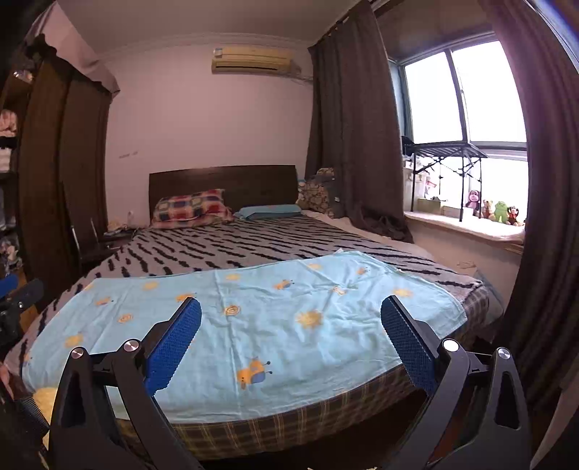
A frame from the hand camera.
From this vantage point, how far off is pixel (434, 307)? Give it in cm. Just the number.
45
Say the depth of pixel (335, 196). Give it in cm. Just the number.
186
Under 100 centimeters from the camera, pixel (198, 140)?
Nope
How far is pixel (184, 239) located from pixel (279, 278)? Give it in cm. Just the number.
87
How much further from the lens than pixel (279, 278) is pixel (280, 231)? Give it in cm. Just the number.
72
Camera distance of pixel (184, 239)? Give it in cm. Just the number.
128
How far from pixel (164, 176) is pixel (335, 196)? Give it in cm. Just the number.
159
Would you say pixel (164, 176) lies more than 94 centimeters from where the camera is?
Yep
